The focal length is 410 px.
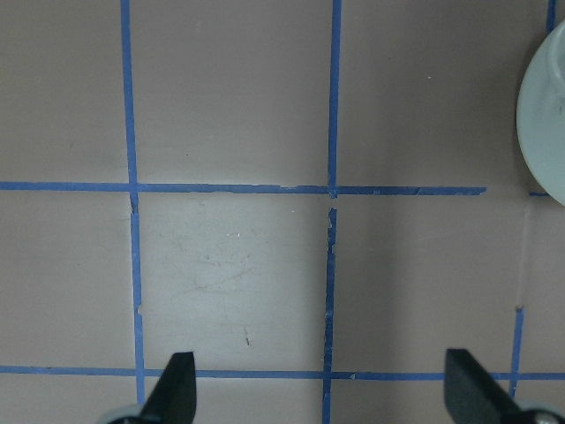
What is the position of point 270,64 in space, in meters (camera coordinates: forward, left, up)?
(0.469, 0.016, 0.170)

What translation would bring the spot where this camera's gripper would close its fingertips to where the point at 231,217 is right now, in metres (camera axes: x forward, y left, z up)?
(0.335, 0.077, 0.053)

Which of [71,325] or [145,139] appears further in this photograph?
[71,325]

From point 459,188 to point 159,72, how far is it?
0.377m

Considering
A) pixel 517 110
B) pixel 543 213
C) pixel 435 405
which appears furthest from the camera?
pixel 435 405

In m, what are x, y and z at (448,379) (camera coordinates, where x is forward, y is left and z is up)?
(0.142, -0.057, -0.058)

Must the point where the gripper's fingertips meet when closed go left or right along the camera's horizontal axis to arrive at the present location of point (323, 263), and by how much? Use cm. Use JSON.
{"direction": "right", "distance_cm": 3.5}

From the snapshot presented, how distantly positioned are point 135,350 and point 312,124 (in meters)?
0.359

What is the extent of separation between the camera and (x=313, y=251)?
50.2 centimetres

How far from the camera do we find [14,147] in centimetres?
48.3

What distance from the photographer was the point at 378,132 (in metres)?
0.480

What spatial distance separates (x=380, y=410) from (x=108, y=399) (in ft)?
1.166

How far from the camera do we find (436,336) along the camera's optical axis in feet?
1.701

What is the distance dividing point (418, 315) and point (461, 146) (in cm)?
21.4

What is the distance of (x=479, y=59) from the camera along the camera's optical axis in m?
0.468

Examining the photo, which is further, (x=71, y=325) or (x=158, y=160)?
(x=71, y=325)

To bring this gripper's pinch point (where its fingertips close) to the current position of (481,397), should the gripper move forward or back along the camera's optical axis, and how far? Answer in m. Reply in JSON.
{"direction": "back", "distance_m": 0.044}

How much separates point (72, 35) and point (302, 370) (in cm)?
48.6

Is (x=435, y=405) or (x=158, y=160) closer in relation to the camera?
(x=158, y=160)

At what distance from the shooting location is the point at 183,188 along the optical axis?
48.9cm

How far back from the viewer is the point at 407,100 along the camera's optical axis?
474mm

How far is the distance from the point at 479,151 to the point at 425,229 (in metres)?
0.111

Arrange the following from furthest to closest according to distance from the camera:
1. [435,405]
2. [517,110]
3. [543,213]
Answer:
[435,405] → [543,213] → [517,110]

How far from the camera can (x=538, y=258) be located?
0.503 metres

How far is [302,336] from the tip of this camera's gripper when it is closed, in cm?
37.1

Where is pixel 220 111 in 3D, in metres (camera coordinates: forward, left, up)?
(0.477, 0.075, 0.119)

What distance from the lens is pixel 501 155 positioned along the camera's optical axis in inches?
19.05
